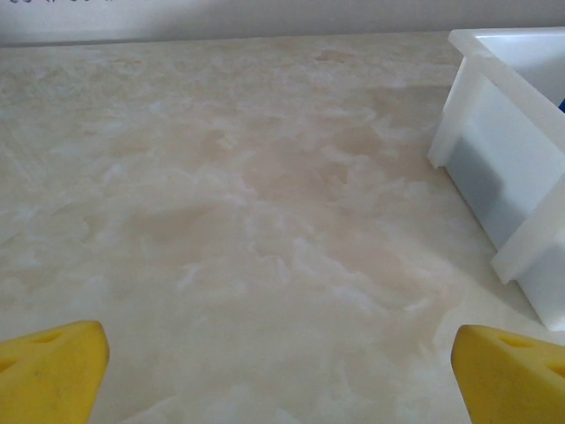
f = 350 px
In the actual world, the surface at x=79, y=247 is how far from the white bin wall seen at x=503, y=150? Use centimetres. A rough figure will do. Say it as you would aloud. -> twenty-four centimetres
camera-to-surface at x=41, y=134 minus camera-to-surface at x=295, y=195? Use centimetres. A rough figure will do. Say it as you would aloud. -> four centimetres
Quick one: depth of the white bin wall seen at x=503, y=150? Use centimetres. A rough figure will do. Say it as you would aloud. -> eighteen centimetres
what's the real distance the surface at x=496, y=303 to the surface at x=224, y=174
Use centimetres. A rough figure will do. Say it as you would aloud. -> eighteen centimetres
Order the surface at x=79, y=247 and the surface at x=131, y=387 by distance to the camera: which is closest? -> the surface at x=131, y=387
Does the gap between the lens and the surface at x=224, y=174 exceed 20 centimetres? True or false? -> true
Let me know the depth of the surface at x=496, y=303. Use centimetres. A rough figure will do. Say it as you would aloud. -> seventeen centimetres
